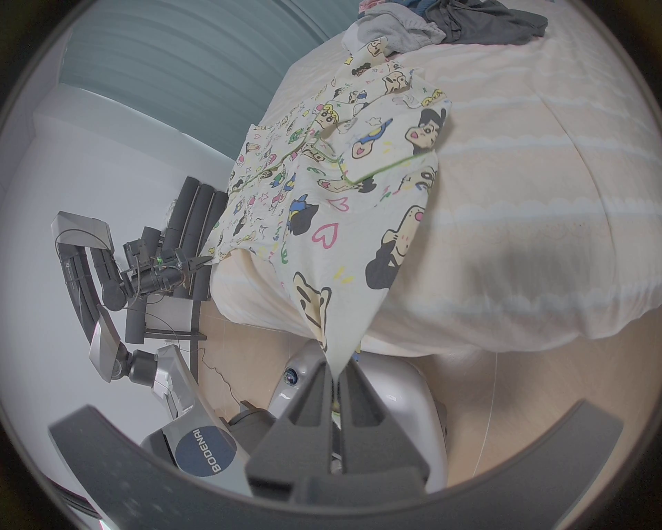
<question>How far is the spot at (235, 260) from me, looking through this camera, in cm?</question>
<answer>In camera coordinates, the spot at (235, 260) has a depth of 32.8 centimeters.</answer>
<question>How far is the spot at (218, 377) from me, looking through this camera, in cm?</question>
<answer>In camera coordinates, the spot at (218, 377) has a depth of 117.6 centimeters.</answer>
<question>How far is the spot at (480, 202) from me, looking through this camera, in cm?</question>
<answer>In camera coordinates, the spot at (480, 202) has a depth of 12.1 centimeters.</answer>
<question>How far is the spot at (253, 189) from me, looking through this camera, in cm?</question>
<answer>In camera coordinates, the spot at (253, 189) has a depth of 36.6 centimeters.</answer>
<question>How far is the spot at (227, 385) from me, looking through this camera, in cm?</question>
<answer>In camera coordinates, the spot at (227, 385) has a depth of 108.5 centimeters.</answer>
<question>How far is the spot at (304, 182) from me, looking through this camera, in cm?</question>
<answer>In camera coordinates, the spot at (304, 182) has a depth of 16.4 centimeters.</answer>
